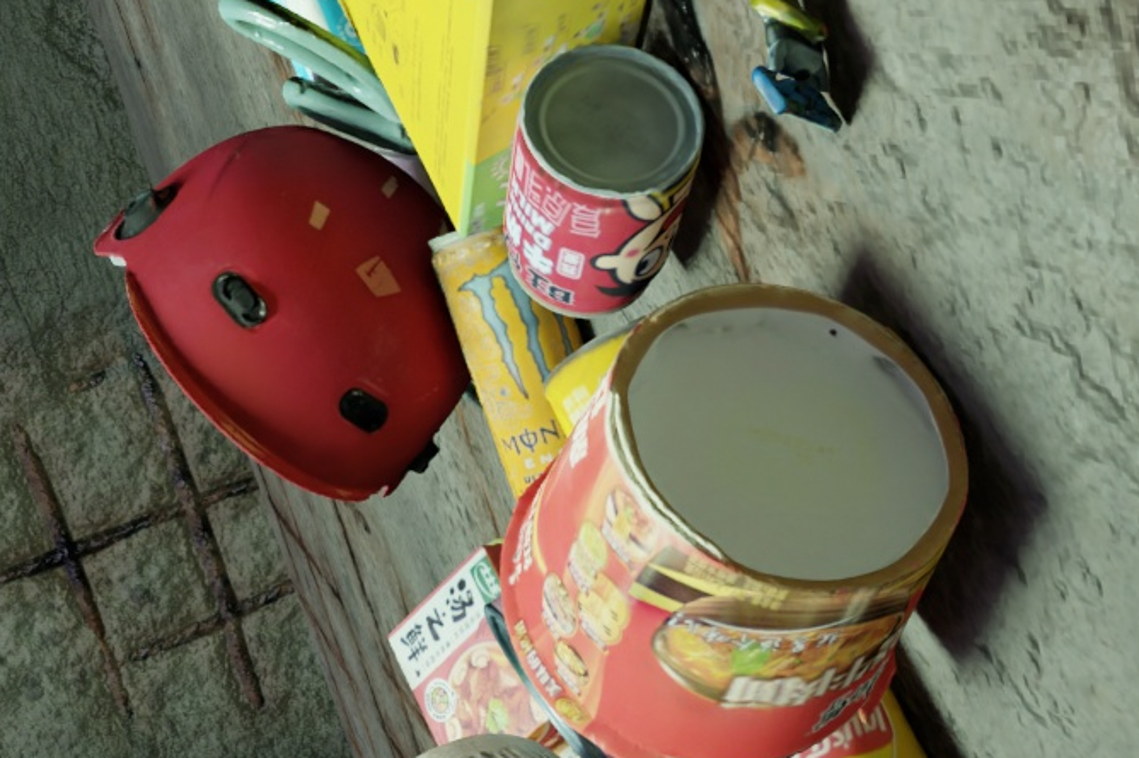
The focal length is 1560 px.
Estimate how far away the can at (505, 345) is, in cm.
76.8
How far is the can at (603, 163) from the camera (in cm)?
58.4
